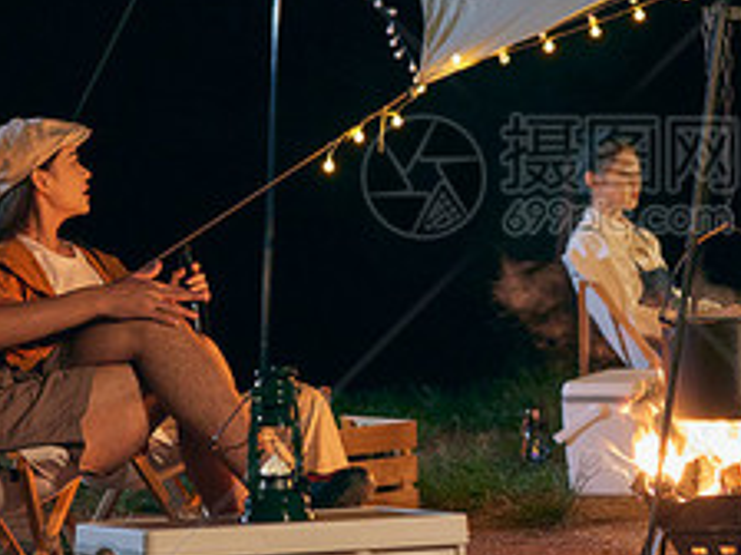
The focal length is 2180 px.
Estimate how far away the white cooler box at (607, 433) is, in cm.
596.9
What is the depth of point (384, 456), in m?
4.97
